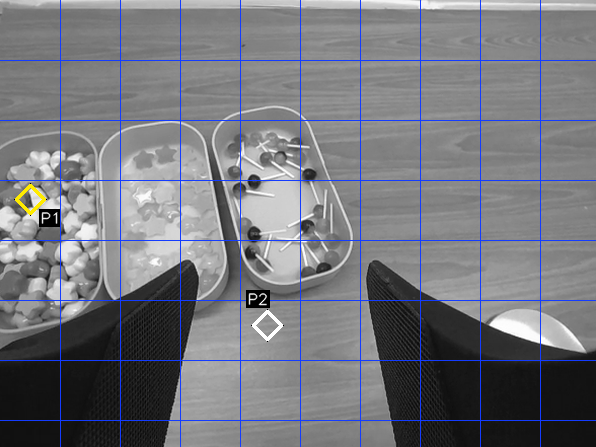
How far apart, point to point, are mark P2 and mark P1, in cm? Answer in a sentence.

They're about 25.6 cm apart.

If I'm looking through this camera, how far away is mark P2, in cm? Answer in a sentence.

It's about 36.2 cm away.

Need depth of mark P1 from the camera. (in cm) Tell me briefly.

About 37.5 cm from the camera.

